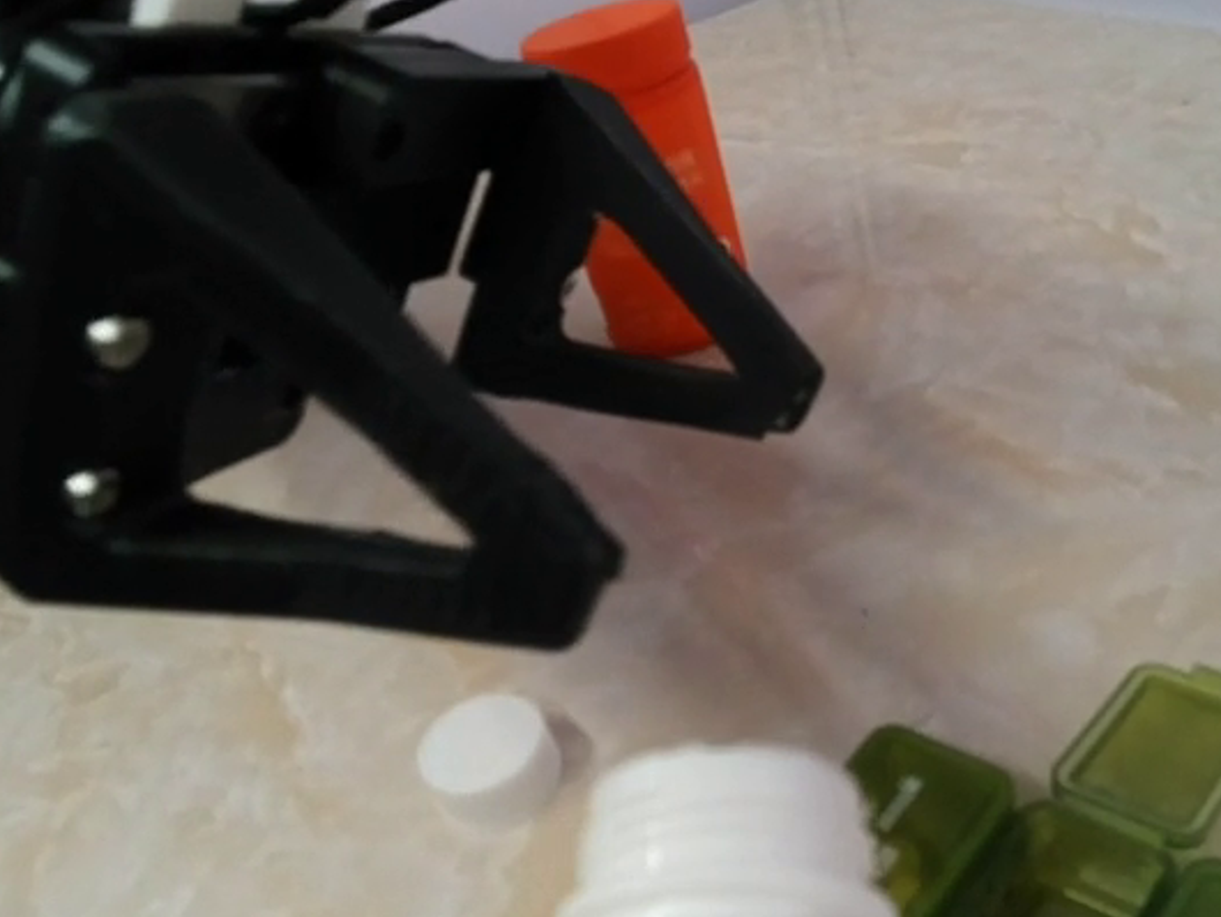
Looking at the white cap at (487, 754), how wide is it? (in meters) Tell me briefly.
The white cap at (487, 754) has a width of 0.027 meters.

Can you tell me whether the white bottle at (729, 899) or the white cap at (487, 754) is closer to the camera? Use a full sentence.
Of the white bottle at (729, 899) and the white cap at (487, 754), the lower depth value goes to the white bottle.

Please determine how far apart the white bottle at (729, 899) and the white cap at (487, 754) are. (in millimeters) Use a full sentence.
Measured point to point, the white bottle at (729, 899) and the white cap at (487, 754) are 165 millimeters apart.

